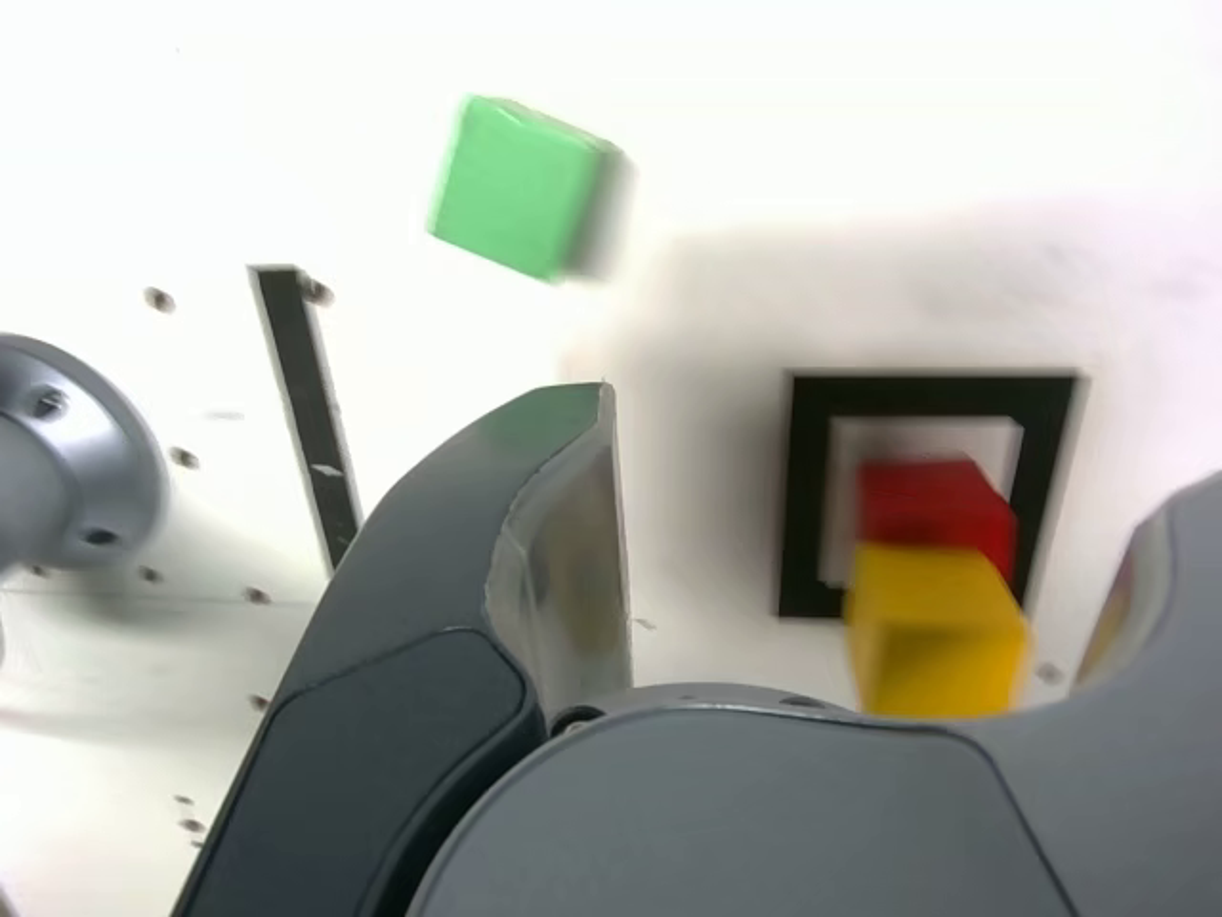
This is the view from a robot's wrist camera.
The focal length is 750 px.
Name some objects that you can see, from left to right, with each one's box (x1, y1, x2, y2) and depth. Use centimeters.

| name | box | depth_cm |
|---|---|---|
| gray metal cylinder | [0, 336, 166, 575] | 29.3 |
| green cube | [432, 97, 609, 279] | 20.5 |
| yellow cube | [844, 543, 1027, 716] | 20.4 |
| red cube | [857, 458, 1018, 581] | 24.0 |

